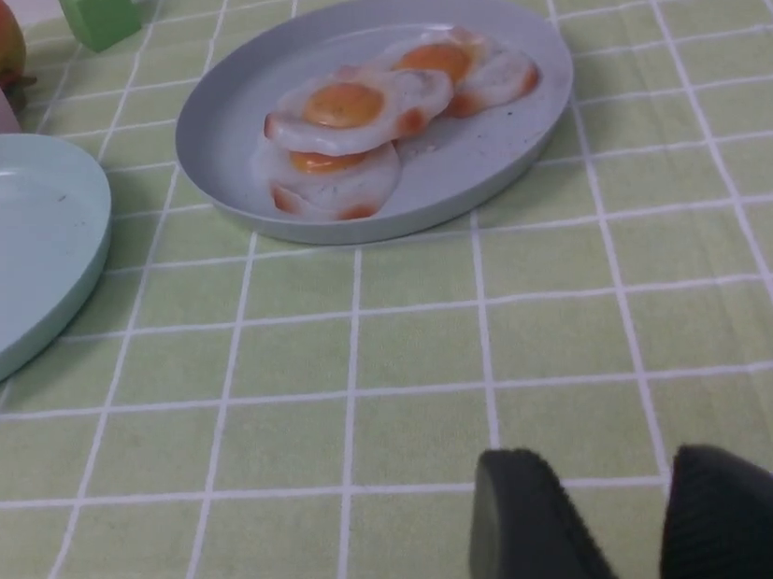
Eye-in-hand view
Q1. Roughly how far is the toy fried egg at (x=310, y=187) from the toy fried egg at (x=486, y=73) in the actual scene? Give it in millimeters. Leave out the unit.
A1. 106

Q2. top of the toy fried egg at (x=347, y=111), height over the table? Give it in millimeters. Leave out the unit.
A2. 26

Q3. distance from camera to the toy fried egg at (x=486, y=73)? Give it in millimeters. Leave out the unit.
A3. 406

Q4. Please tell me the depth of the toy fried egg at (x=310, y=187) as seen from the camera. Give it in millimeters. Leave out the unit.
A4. 381

